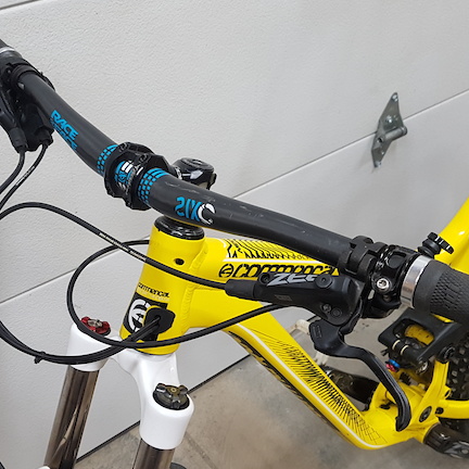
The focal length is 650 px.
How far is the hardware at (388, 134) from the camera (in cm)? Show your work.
Edge pixels: (397, 92), (376, 168)
Real size ≈ 17.4 cm
Size in the image = √((397 - 376)² + (168 - 92)²) = 79 px
Depth = focal length × real size / size in the image = 650 × 17.4 / 79 = 143.2 cm
